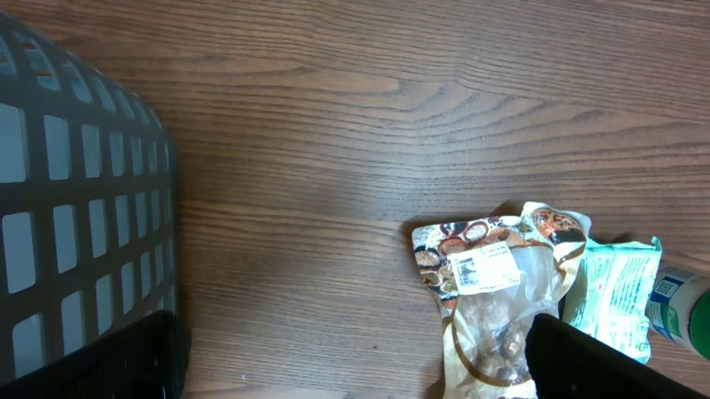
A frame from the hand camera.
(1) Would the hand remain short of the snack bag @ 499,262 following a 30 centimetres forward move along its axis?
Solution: No.
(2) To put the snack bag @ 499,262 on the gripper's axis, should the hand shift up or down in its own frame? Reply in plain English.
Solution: Move down.
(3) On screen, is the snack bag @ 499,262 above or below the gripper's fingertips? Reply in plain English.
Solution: The snack bag @ 499,262 appears above the gripper's fingertips in the frame.
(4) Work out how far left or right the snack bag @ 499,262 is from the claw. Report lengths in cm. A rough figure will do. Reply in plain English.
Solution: It comes to 11 centimetres right.
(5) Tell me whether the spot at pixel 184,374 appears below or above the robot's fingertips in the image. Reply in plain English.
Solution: In the image, the spot at pixel 184,374 is below the robot's fingertips.
